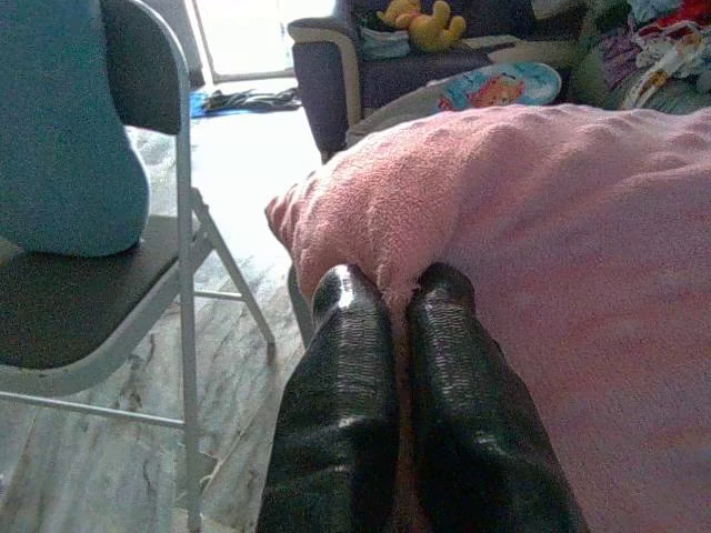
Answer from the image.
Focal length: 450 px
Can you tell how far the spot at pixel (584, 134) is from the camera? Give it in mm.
119 millimetres
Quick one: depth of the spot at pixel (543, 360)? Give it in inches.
3.8 inches
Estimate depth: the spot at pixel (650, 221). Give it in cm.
10.5 centimetres
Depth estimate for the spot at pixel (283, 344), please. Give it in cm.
110.1 centimetres
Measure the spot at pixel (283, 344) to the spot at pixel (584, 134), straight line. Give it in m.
1.034 metres
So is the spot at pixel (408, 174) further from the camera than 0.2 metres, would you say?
no
